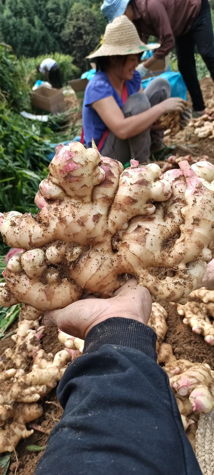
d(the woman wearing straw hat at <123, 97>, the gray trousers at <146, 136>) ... 27 cm.
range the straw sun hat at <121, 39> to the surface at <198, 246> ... 141 cm.
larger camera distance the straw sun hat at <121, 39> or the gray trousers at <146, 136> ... The gray trousers.
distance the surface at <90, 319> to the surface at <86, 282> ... 16 cm.
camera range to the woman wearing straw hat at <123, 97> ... 233 cm.
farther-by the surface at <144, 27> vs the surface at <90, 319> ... 156 cm.
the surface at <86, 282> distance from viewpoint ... 123 cm.
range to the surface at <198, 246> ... 115 cm.
